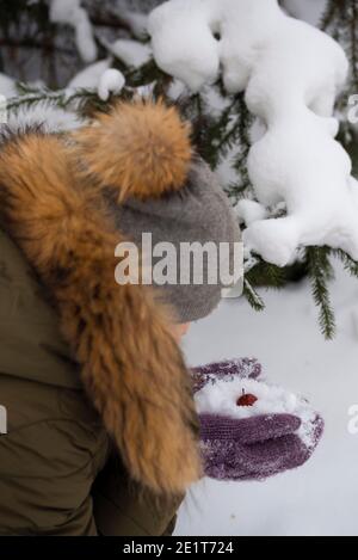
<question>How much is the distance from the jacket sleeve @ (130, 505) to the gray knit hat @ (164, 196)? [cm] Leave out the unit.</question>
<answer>45.1</answer>
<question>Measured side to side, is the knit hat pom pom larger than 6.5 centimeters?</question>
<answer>Yep</answer>
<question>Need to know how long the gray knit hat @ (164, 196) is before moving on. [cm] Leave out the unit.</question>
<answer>25.9</answer>
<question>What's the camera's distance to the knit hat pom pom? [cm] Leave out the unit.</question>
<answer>118.2</answer>
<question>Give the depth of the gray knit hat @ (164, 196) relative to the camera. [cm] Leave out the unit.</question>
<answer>117.1</answer>
